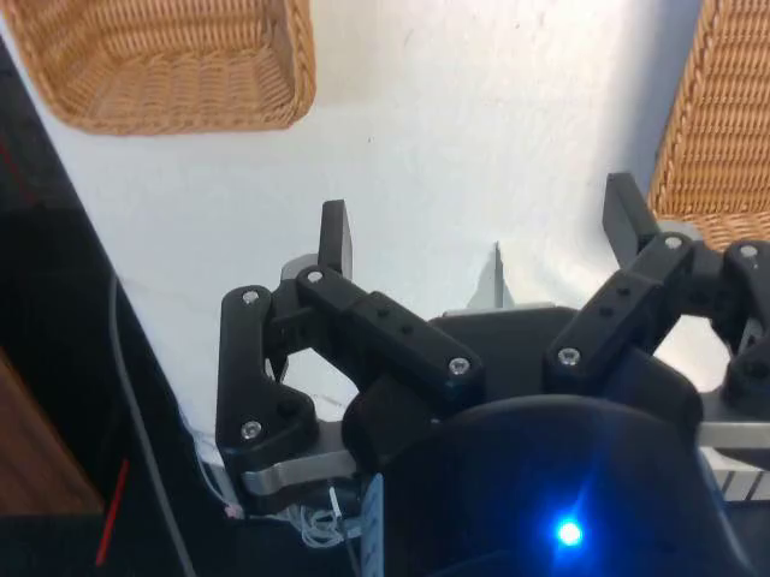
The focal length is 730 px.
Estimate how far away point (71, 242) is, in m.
1.164
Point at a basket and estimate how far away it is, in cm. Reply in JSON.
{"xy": [181, 65], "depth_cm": 55.5}
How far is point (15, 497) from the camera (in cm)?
115.6
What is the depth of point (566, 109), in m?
0.597
